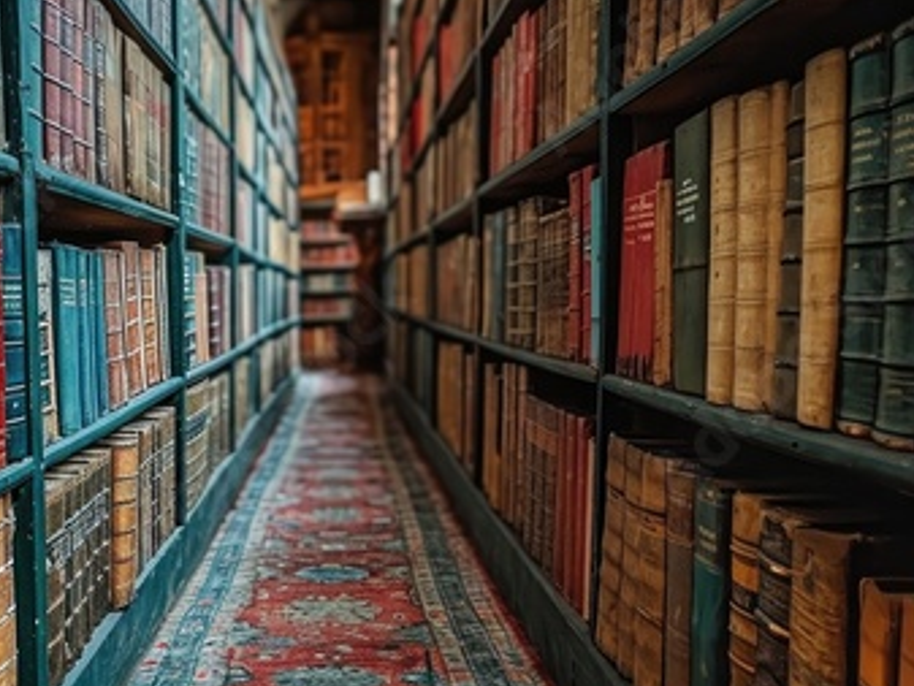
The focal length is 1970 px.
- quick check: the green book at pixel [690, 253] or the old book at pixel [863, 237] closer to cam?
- the old book
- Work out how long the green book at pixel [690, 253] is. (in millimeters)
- 236 mm
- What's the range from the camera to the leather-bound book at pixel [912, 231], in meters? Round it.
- 1.23 m
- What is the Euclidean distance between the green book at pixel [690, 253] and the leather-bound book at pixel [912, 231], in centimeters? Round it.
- 46 cm
